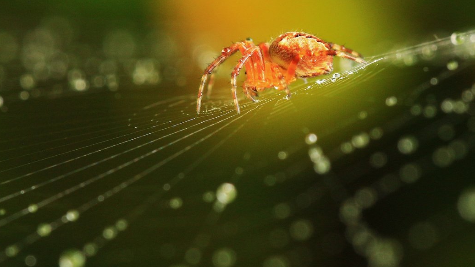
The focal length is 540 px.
Q: Depth estimate for the spider at [278, 63], please. Roughly is fine.
A: ~4 cm
Q: I want to know how far the spot at [80, 234] is from the camera. Roughly is fine.
A: ~3 cm
Q: If you stretched a string from the spider at [278, 63] straight to the spot at [80, 234], how long would it be? Roughly is fine.
A: ~2 cm
Q: I'd like the distance from the camera to the spot at [162, 258]. Roughly is fine.
A: ~3 cm
Q: What's the camera depth reading for the spot at [281, 220]? Roughly is fine.
A: ~3 cm
Q: From this vantage point, how far off is the spot at [19, 260]? Roughly is fine.
A: ~3 cm
